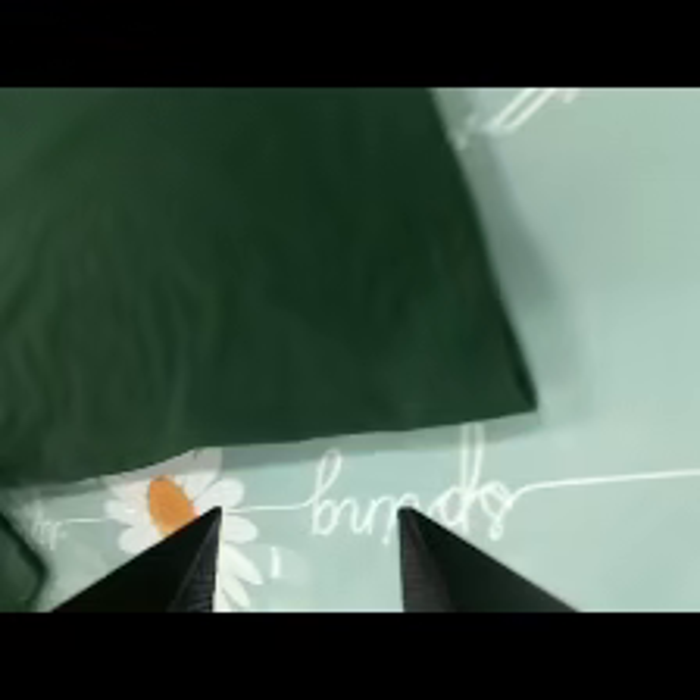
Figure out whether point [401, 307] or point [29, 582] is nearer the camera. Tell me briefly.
Point [401, 307], by the look of it.

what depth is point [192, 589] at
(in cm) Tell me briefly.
Roughly 16.1 cm from the viewpoint.

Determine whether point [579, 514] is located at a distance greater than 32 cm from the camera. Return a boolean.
False

